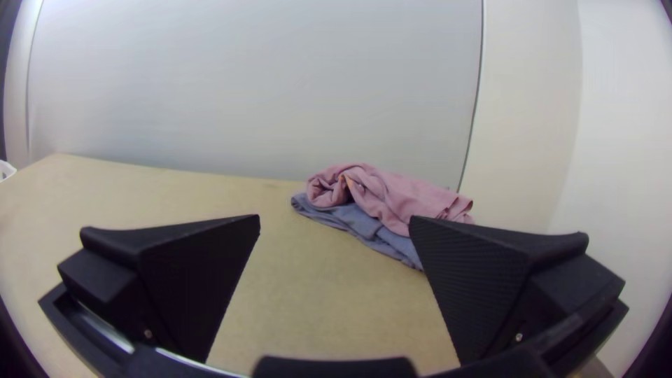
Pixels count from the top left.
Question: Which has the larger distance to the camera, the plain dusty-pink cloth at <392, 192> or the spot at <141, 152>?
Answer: spot at <141, 152>

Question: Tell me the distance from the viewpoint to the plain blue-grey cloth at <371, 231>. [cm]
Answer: 33.4

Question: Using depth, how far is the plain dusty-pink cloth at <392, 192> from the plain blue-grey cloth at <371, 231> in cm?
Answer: 6.4

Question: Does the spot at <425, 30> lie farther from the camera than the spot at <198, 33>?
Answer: yes

